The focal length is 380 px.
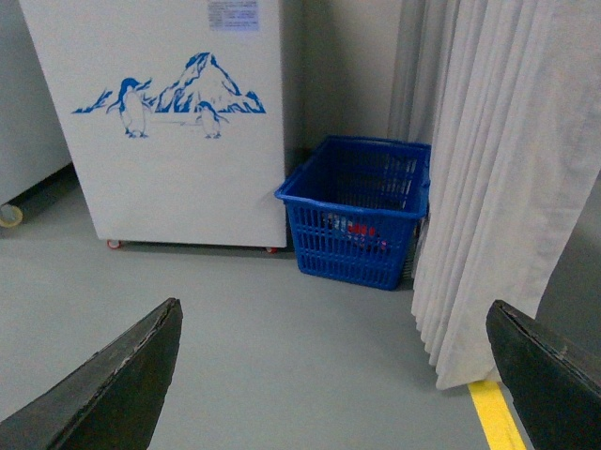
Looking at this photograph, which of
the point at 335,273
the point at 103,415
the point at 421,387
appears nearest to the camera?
the point at 103,415

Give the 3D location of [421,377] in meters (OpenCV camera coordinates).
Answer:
(0.225, 0.278, 0.697)

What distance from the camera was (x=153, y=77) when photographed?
0.791m

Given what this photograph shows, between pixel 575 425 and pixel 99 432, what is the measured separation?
90 millimetres

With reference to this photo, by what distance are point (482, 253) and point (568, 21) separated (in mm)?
269

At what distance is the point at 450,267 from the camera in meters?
0.593

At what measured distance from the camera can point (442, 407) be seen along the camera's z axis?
0.636 m

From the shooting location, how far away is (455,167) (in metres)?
0.561

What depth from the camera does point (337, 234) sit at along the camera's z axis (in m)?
0.873

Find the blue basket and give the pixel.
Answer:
(347, 204)

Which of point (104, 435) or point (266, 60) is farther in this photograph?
point (266, 60)

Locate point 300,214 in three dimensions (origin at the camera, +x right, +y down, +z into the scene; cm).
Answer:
(-0.2, -3.5, 86.2)

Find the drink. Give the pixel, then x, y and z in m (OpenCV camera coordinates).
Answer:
[355, 228], at (0.124, -0.003, 0.849)

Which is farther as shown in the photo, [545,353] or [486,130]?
[486,130]

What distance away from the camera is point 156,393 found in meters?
0.086

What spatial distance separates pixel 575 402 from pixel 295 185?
32.74 inches

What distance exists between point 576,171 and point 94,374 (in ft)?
1.636

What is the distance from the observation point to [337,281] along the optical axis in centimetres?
93.1

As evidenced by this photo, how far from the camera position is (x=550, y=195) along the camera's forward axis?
436 millimetres
